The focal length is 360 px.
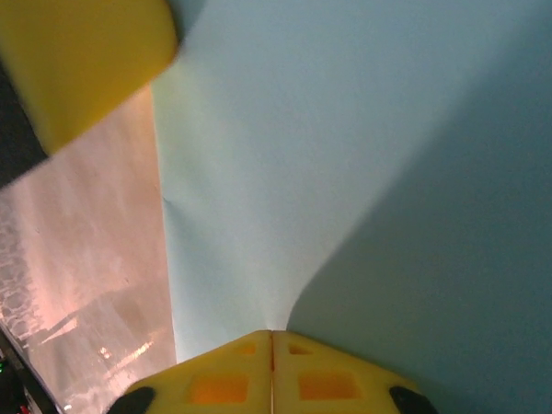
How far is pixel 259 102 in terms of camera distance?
3.05 inches

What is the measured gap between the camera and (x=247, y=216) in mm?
89

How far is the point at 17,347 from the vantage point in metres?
0.382

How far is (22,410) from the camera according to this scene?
36.8 centimetres

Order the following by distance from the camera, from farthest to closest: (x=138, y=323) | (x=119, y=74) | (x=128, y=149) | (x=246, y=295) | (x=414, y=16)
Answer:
(x=138, y=323)
(x=128, y=149)
(x=246, y=295)
(x=119, y=74)
(x=414, y=16)

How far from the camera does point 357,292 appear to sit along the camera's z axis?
7.3 centimetres

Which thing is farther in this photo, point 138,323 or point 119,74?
point 138,323

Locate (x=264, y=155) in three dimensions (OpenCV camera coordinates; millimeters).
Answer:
(-3, -11, 80)

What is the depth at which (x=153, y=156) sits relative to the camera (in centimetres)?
11.0

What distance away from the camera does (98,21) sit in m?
0.069

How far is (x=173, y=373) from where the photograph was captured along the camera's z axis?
0.068 m

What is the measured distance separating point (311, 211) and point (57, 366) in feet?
0.960

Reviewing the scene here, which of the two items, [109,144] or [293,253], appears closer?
[293,253]

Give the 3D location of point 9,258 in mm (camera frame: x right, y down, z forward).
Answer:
(-218, 42, 289)

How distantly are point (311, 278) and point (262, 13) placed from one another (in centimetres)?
5.6

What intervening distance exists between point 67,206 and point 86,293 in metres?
0.047

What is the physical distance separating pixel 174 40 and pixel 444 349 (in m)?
0.086

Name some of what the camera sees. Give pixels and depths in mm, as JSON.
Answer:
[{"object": "paper", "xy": [344, 144], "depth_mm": 67}]
